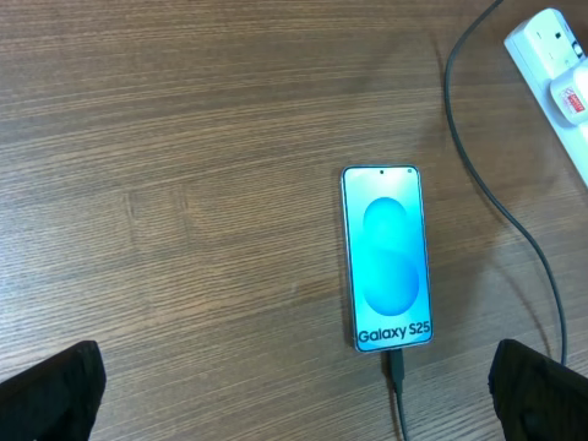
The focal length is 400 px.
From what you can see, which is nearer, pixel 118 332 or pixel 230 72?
pixel 118 332

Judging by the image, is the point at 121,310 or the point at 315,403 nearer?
the point at 121,310

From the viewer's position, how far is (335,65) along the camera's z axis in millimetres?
329

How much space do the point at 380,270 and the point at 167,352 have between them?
6.69 inches

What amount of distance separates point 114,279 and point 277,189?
0.131 m

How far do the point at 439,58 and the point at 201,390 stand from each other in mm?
342

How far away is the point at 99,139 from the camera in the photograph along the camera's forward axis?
0.899ft

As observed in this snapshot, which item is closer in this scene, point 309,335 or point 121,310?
point 121,310

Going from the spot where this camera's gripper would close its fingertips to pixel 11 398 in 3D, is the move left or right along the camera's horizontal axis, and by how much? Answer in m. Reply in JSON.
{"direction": "left", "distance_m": 0.048}

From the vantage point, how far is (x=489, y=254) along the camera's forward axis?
35.6cm

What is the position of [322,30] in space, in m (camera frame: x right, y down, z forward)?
(0.024, -0.158, 0.329)

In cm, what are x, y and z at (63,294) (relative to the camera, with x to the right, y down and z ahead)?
(-15.1, 4.8, 25.9)

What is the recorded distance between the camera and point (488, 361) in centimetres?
34.5

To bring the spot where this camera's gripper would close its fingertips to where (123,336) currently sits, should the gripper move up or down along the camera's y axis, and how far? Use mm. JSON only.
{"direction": "down", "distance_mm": 44}

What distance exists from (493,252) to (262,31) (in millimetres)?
276

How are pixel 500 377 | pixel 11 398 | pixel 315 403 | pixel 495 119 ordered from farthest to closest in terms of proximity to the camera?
pixel 495 119, pixel 315 403, pixel 500 377, pixel 11 398

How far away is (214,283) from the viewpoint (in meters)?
0.287

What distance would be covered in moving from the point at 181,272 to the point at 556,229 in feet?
1.153

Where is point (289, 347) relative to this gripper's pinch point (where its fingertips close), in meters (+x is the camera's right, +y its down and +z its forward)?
(-0.004, 0.061, 0.202)

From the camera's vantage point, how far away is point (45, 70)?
0.881 feet

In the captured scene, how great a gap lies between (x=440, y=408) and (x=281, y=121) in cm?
27.0

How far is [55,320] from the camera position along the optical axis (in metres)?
0.257

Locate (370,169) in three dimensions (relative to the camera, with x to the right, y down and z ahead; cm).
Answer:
(6.2, -4.1, 32.2)

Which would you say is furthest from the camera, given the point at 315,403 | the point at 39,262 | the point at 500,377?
the point at 315,403

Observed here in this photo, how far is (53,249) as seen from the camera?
26.0 cm

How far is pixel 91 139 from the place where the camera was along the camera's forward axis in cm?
27.3

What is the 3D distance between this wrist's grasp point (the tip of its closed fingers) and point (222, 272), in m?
0.201
